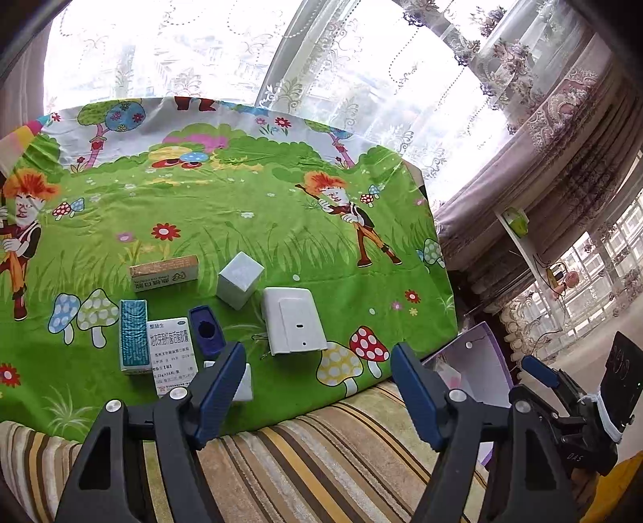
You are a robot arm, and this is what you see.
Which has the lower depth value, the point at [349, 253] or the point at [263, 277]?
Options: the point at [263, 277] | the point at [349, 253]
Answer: the point at [263, 277]
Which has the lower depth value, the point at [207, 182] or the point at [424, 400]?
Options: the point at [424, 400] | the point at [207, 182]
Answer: the point at [424, 400]
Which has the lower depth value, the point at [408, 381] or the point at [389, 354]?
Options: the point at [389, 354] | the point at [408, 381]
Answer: the point at [408, 381]
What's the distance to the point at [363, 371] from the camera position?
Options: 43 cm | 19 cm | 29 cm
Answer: 29 cm
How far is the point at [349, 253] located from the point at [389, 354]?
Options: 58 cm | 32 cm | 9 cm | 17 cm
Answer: 17 cm
